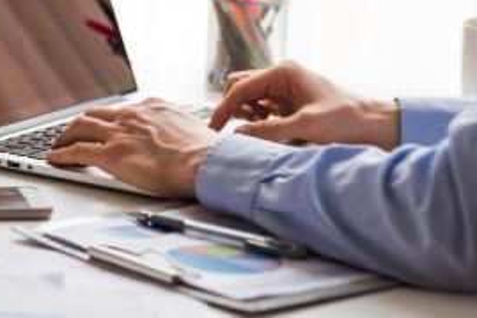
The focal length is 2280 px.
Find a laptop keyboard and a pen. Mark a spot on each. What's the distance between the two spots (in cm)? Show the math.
Laptop keyboard: at (50, 134), depth: about 188.1 cm
Pen: at (224, 235), depth: about 160.4 cm
Difference in the image plane: about 12.9 cm
Depth difference = 188.1 - 160.4 = 27.7 cm
Total distance = sqrt(difference in the image plane^2 + depth difference^2) = sqrt(12.9^2 + 27.7^2) = 30.6 cm
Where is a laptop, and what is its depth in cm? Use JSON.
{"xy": [7, 20], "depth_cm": 195.6}
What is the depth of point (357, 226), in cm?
156.4
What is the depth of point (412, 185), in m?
1.55
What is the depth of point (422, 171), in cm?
155.4
